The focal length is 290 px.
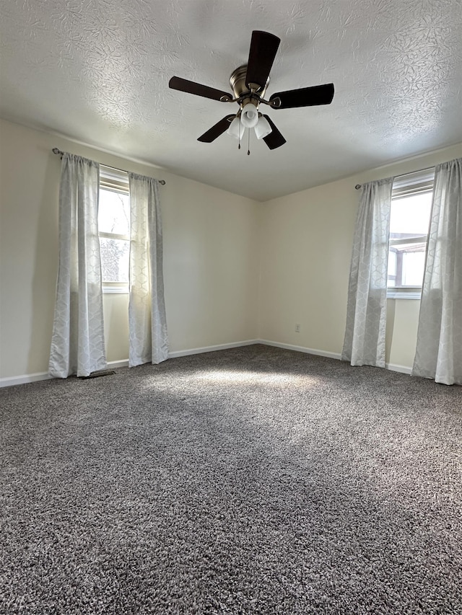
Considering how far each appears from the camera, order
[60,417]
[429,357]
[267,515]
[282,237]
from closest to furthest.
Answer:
[267,515] → [60,417] → [429,357] → [282,237]

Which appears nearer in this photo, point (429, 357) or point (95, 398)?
point (95, 398)

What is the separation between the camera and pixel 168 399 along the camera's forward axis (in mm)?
2389

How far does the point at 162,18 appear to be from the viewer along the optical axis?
5.31 ft

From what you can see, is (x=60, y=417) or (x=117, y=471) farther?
(x=60, y=417)

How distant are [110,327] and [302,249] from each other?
292 cm

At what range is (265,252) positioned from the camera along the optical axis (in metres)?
4.95

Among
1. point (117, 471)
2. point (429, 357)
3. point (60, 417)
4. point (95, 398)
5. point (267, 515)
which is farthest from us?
point (429, 357)

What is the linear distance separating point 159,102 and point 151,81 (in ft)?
0.72

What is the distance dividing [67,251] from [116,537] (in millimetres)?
2587

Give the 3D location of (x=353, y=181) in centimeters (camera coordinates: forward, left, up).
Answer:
(377, -160, 166)

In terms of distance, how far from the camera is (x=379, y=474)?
142 centimetres

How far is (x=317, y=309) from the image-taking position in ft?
13.8

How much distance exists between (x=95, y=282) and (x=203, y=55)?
2.21 metres

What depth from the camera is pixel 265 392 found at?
2578mm

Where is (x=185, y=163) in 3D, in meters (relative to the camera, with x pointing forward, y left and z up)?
(3.51, 0.55, 1.76)

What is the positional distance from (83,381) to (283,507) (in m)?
2.35

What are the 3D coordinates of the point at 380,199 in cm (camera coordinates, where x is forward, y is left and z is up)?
(343, -178, 129)

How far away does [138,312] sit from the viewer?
3.43 m

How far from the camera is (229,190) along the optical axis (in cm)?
444

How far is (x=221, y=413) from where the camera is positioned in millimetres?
2125

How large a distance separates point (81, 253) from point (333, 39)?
266 cm
